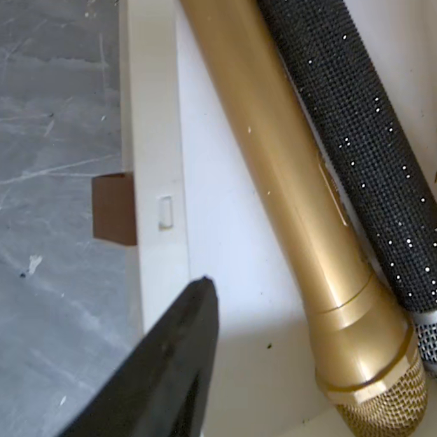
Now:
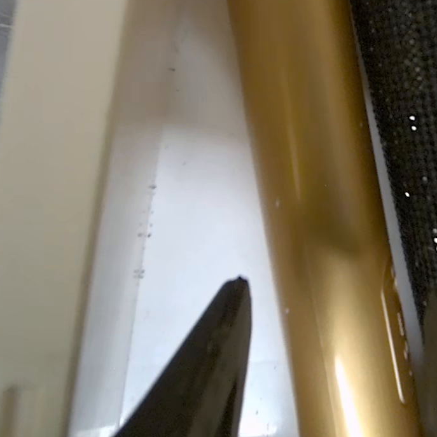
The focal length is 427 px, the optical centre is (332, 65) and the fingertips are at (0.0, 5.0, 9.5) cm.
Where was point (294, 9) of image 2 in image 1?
[234, 28]
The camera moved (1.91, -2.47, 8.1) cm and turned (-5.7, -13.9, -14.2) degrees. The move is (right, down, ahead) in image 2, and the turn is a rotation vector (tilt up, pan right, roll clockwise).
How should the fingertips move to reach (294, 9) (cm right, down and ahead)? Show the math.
Match in image 1: (234, 28)
Lens distortion: small
Corrected for the turn = (234, 28) rotated by (5.7, 13.9, 14.2) degrees = (355, -24)
Parallax in x = 355 − 294 = 61 px
Pixels from centre = 355 − 332 = 23 px
Depth = (focal length × move right − pixels from centre × move ahead) ÷ parallax = (427 × 1.91 − 23 × 8.1) ÷ 61 = (815.57 − 186.3) ÷ 61 = 629.27 ÷ 61 = 10.3 cm
Right of the camera = (x − centre x) × depth ÷ focal length = (294 − 332) × 10.3 ÷ 427 = -0.9 cm
Down from the camera = (y − centre y) × depth ÷ focal length = (9 − 65) × 10.3 ÷ 427 = -1.4 cm
Offset = (right, down, depth) − fingertips = (-0.9, -1.4, 10.3) − (0.0, 5.0, 9.5) = (-0.9, -6.4, 0.8) cm
Between the fingers? no
